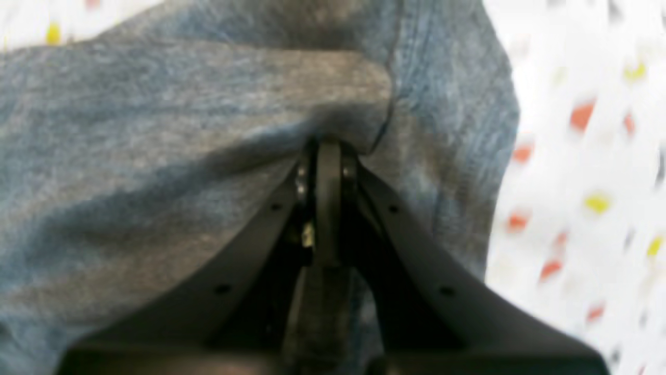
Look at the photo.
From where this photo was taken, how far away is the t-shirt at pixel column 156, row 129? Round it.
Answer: 0.10 m
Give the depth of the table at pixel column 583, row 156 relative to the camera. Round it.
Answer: 0.10 m
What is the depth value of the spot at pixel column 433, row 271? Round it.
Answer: 0.06 m
